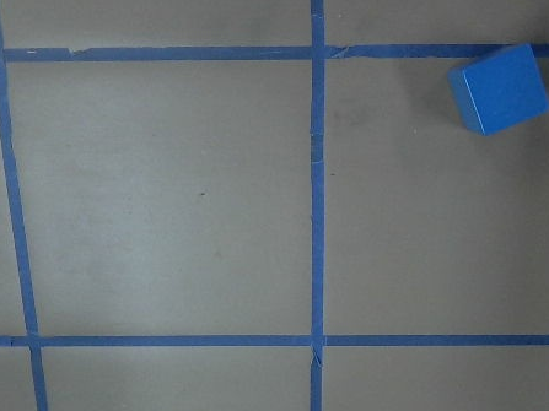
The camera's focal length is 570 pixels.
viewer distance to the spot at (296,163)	18.1 inches.
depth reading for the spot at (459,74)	15.4 inches.
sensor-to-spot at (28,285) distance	19.6 inches.
